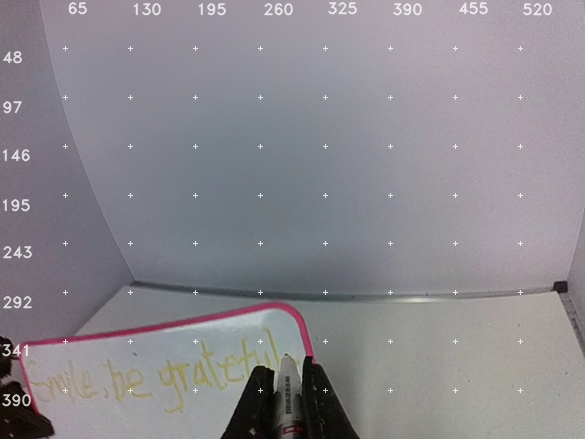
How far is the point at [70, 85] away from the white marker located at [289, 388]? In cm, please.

89.7 cm.

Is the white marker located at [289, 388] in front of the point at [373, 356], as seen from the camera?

Yes.

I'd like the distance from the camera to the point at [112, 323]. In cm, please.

70.1 cm.

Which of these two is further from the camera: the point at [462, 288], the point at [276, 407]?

The point at [462, 288].

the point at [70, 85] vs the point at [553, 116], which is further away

The point at [70, 85].

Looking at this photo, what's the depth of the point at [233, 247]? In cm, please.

69.5 cm.

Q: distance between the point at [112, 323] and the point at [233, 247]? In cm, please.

39.0 cm.

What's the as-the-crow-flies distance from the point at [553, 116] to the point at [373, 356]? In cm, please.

47.4 cm.

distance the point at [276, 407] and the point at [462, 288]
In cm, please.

58.8 cm.

